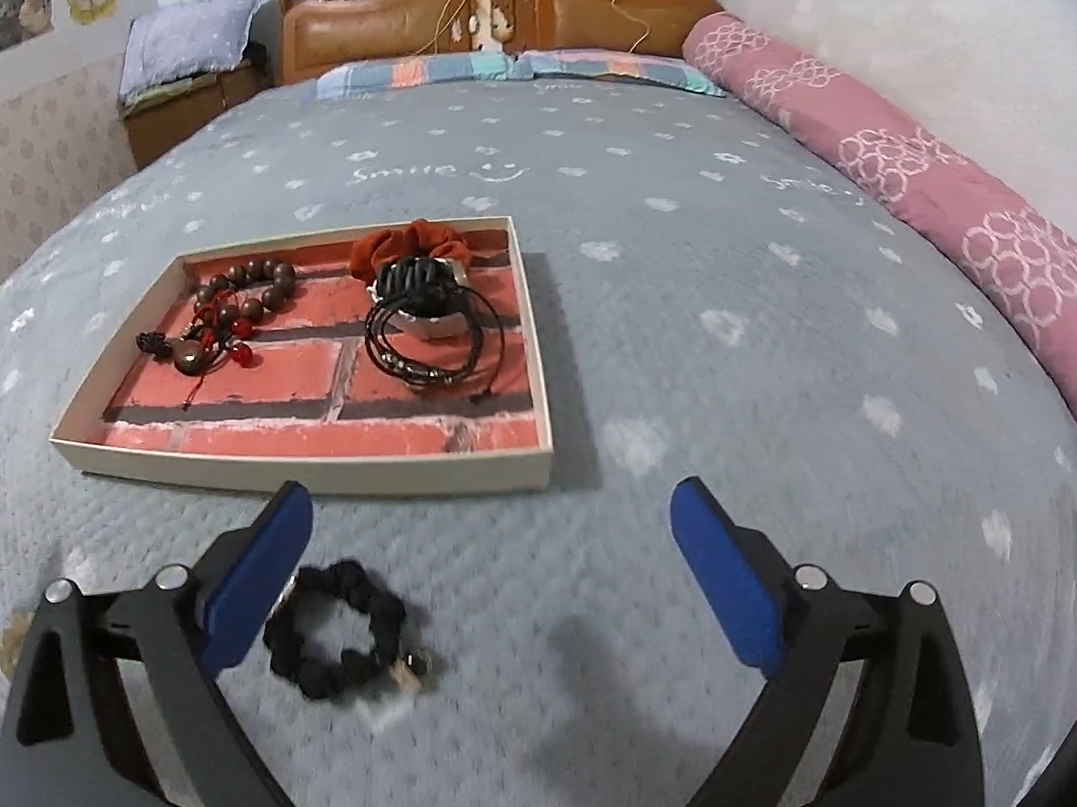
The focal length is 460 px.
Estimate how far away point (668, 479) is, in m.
0.22
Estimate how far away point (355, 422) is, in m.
0.26
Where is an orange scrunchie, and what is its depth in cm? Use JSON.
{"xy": [423, 238], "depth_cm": 35.1}
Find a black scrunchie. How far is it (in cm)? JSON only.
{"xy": [320, 680], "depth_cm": 13.6}
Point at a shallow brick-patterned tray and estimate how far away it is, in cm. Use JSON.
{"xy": [315, 417], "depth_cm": 26.1}
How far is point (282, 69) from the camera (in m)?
1.49
